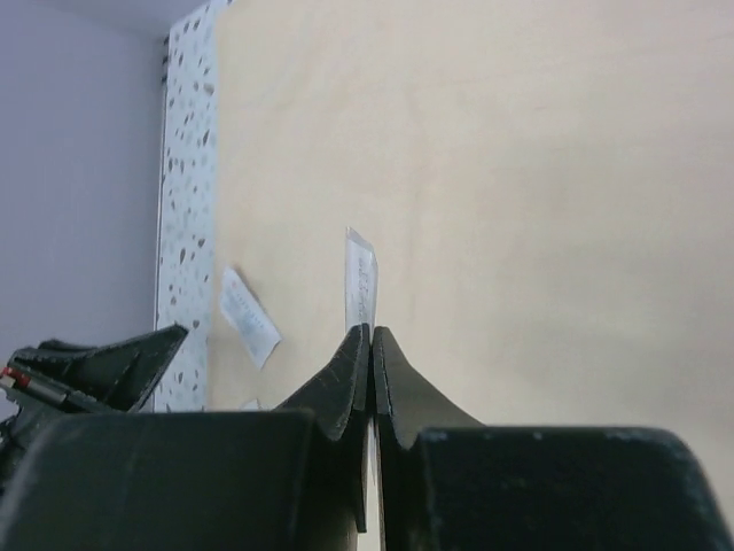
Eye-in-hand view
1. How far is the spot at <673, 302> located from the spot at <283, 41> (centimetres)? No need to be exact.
39 cm
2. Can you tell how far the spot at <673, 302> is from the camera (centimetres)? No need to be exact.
22 cm
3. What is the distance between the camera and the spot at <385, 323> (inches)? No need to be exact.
14 in
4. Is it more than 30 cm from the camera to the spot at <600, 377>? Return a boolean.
false
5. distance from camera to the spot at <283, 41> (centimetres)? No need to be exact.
43 cm
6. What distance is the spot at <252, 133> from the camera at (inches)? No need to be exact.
18 in
